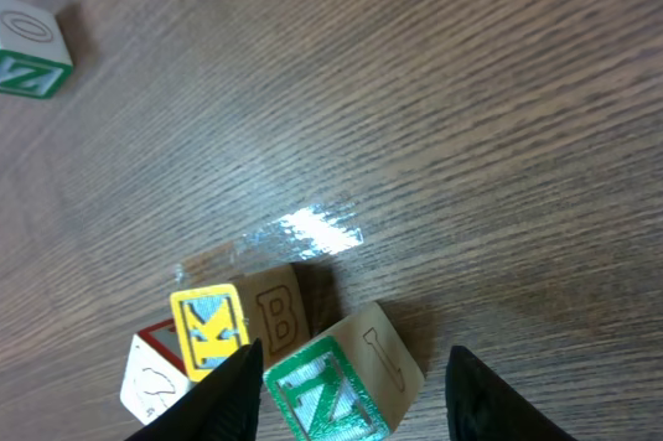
Report the depth value at the pale wooden cube at pixel (346, 384). Give it in millimetres.
Answer:
about 102 mm
How do I reposition the tool tip sideways and up or down so it's aimed at the pale wooden cube at pixel (346, 384) in millimetres?
Answer:
left by 2 mm, down by 10 mm
The green-faced cube at pixel (15, 55) sits on which side of the fingers, left or right?
Answer:
left
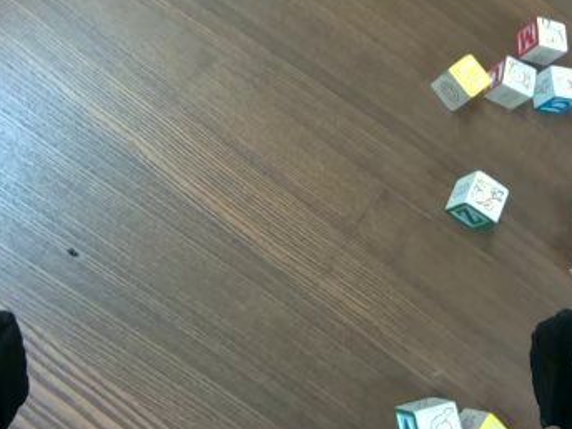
Report the depth value at the green-faced cube at pixel (481, 195). Give it in millimetres.
Answer:
about 405 mm
The green-faced cube at pixel (481, 195) sits on which side of the fingers, left or right?
Answer:
right
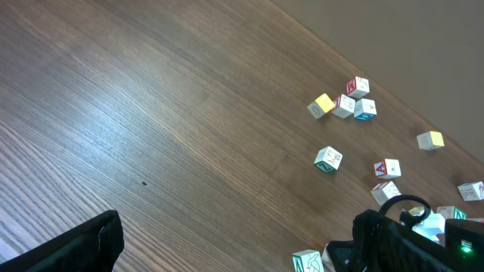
Report the depth value at the white cube at pixel (386, 190). Give it in millimetres.
Answer:
about 414 mm
The white cube at pixel (386, 190) sits on which side of the fingers, left or right?
Answer:
right
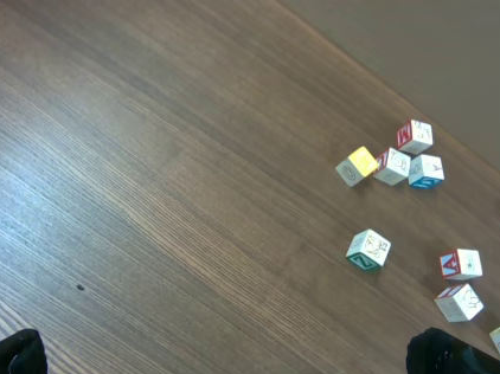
Report the depth value at the green-faced cube at pixel (371, 246). Give it in millimetres.
Answer:
about 405 mm
The green-faced cube at pixel (371, 246) sits on which side of the fingers, left or right?
Answer:
right
